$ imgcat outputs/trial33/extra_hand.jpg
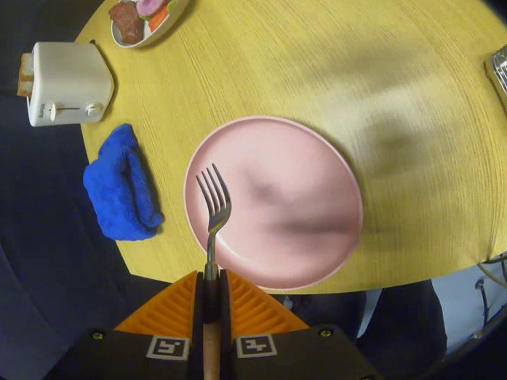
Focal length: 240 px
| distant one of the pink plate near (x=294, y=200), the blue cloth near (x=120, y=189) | The blue cloth |
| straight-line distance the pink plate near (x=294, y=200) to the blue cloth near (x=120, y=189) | 0.240m |
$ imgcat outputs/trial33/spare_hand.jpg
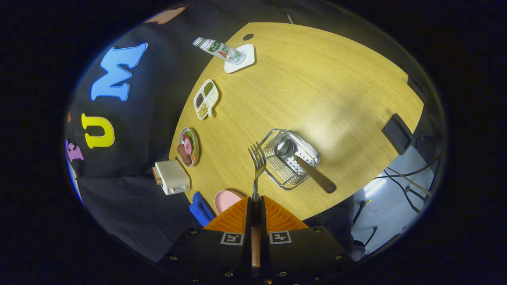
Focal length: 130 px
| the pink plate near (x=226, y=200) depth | 0.430m |
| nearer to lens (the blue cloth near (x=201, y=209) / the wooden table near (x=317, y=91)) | The wooden table |
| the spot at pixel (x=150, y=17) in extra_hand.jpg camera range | 0.254m |
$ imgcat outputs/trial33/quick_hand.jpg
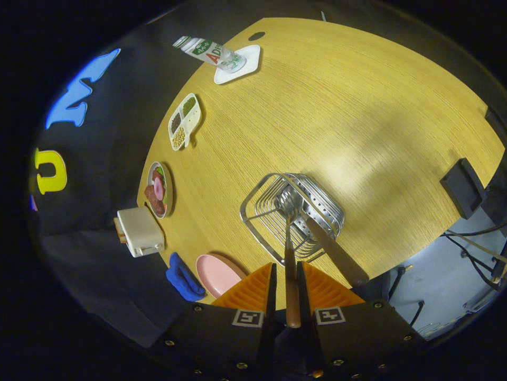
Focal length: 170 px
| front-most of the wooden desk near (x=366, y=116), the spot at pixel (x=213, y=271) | The wooden desk near (x=366, y=116) |
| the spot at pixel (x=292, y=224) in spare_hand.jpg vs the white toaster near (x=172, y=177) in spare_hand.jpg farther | The white toaster near (x=172, y=177) in spare_hand.jpg |
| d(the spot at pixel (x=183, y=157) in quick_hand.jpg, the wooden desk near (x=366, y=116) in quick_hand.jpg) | 0.463m |
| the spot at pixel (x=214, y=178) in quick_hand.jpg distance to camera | 0.386m |
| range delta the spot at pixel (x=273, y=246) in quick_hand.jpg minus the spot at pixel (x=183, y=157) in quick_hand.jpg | -0.176m |
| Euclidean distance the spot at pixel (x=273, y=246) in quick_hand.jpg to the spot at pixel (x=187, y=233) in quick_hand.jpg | 0.295m |
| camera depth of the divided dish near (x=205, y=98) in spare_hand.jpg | 0.487m |
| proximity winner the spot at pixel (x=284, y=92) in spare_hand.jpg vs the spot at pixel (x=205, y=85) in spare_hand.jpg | The spot at pixel (x=284, y=92) in spare_hand.jpg |
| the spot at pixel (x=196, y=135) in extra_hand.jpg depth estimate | 0.283m |
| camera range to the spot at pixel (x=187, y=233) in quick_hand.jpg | 0.476m |
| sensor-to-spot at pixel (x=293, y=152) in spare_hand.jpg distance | 0.277m |
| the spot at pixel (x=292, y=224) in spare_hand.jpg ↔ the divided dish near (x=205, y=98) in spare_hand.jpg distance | 0.565m |
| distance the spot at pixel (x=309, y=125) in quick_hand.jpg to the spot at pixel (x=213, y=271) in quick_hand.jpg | 0.445m |
